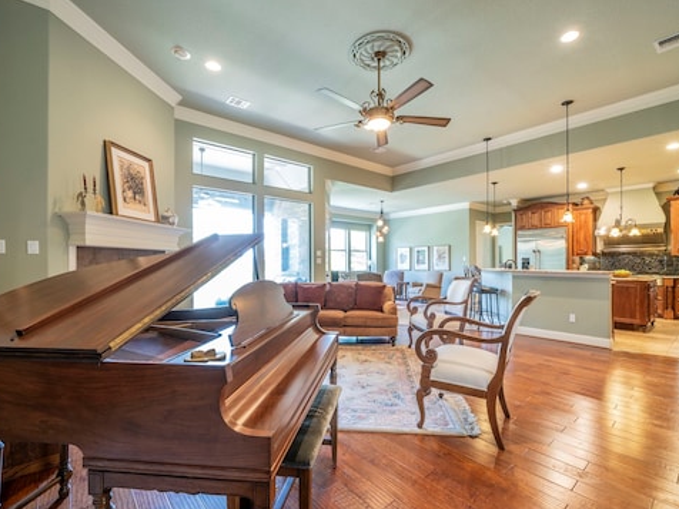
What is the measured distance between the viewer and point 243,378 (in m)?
1.17

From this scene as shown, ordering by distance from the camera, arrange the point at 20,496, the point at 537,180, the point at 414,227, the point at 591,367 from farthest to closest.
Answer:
the point at 414,227 → the point at 537,180 → the point at 591,367 → the point at 20,496

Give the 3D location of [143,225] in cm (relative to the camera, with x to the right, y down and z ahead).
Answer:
(-212, -30, 387)

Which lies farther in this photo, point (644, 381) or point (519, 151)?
point (519, 151)

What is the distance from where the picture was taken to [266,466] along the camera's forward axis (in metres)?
0.90

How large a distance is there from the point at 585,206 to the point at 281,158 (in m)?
6.74

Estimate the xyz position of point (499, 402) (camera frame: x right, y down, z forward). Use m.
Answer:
(1.32, 1.21, 2.52)

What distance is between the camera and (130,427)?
1.00m

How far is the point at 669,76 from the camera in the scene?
11.2 feet

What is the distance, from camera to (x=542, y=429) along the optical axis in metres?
2.22

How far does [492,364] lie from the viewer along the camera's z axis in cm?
226

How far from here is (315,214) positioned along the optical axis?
621 cm

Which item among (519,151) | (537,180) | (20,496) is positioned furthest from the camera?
(537,180)

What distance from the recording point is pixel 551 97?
13.0 feet

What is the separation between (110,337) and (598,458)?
8.71 feet

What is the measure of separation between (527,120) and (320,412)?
16.3 ft

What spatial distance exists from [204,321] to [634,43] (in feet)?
14.7

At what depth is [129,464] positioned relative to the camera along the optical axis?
39.5 inches

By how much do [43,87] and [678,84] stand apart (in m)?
6.45

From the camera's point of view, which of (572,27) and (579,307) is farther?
(579,307)

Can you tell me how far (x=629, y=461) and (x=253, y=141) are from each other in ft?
19.0

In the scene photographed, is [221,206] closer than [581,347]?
No

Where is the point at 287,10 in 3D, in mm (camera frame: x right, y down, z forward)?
(-410, -2055, 2924)
